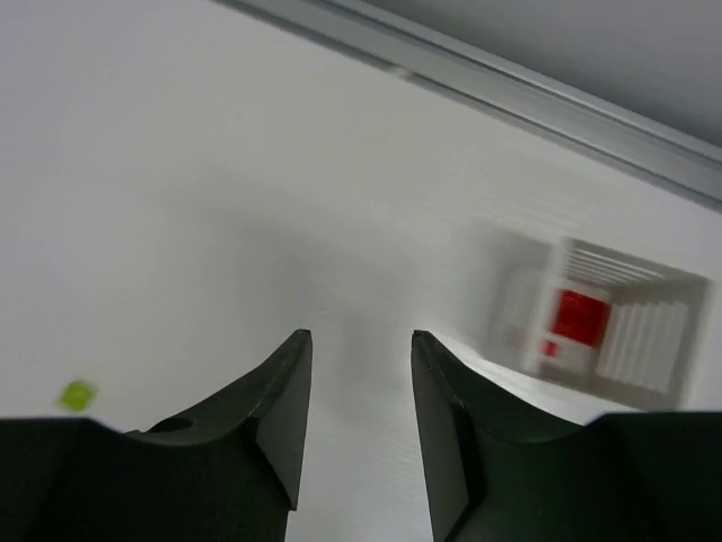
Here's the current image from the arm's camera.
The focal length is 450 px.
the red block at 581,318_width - 0.03 m
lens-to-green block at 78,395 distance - 0.32 m
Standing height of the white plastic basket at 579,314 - 0.10 m
